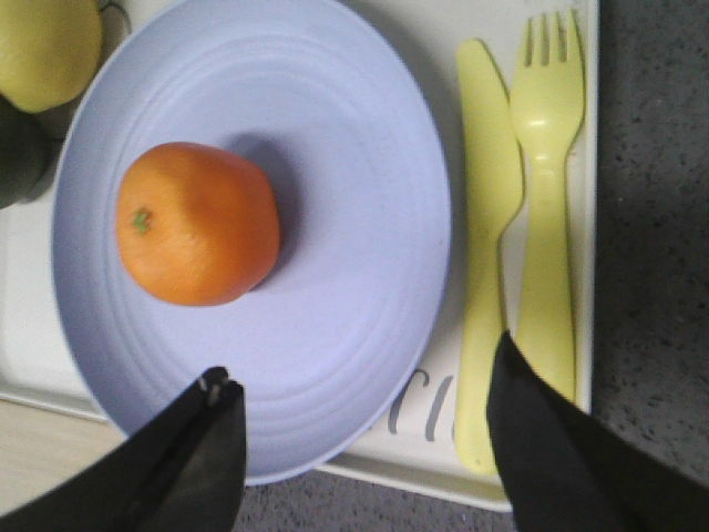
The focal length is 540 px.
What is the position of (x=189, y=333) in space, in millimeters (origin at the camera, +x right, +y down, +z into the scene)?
(-85, 42, 290)

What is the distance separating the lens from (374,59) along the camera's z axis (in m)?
0.227

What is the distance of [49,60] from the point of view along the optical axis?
28.5 cm

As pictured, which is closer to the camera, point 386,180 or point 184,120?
point 386,180

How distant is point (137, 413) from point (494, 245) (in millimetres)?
192

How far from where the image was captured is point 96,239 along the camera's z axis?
0.998 ft

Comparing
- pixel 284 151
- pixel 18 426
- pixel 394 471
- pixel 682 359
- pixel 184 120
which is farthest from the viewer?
pixel 18 426

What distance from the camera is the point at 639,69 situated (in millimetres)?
202

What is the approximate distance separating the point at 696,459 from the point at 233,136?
0.790ft

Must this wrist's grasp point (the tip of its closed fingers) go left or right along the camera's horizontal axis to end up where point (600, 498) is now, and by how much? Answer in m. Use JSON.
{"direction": "right", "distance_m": 0.027}

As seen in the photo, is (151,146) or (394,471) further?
(151,146)

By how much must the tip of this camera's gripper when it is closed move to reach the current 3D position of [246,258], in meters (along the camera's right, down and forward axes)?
(-0.045, -0.030, 0.101)

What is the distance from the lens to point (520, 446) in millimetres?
96

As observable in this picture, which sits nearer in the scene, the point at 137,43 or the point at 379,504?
the point at 379,504

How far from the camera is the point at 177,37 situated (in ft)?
0.919

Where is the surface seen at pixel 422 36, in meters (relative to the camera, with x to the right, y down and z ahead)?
(0.031, -0.094, 0.238)

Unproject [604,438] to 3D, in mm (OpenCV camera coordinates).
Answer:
(37, 27, 81)

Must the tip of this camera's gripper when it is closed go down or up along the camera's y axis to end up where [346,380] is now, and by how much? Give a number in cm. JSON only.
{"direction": "down", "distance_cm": 2.5}

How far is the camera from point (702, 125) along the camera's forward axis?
0.192 meters

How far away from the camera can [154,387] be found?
0.932ft

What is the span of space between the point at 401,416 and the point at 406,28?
169 mm

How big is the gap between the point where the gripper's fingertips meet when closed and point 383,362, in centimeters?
11.9

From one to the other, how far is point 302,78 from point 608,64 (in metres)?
0.133

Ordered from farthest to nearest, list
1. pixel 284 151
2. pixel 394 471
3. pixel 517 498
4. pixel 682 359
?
pixel 284 151 > pixel 394 471 > pixel 682 359 > pixel 517 498

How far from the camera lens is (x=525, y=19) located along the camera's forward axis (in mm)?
215

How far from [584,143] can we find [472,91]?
0.049 metres
